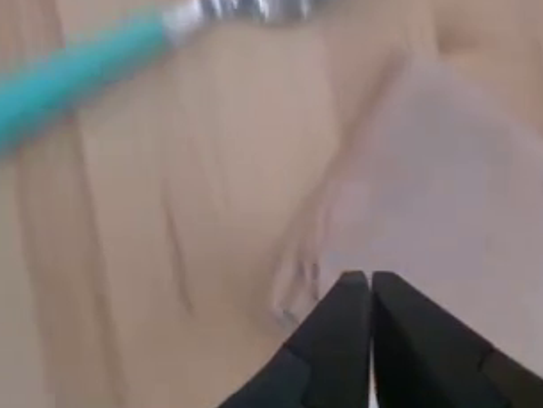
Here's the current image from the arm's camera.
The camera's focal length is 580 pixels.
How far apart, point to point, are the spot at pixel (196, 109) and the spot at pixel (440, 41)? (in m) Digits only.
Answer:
0.10
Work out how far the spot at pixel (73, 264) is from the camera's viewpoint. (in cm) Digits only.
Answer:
21
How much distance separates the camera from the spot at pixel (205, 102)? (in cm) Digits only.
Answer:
22
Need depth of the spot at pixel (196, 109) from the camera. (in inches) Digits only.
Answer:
9
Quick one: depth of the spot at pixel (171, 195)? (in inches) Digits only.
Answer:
8
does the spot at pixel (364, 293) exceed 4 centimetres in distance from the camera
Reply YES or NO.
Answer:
YES
